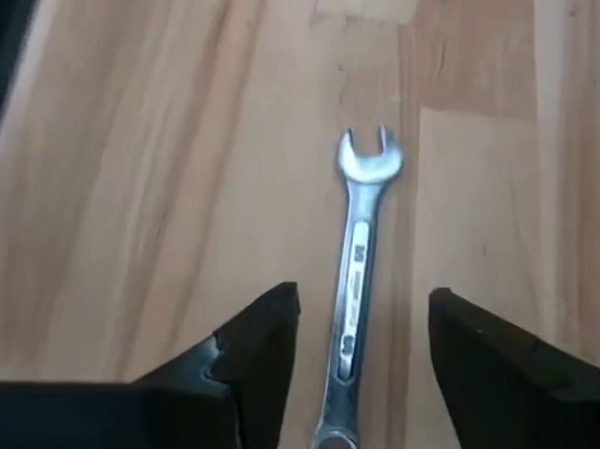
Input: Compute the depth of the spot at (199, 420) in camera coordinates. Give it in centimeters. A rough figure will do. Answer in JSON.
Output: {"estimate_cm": 4}
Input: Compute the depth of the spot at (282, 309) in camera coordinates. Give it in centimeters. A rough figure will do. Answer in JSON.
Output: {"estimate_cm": 9}
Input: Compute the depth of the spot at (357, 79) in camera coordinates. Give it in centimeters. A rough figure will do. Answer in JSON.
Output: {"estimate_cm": 15}
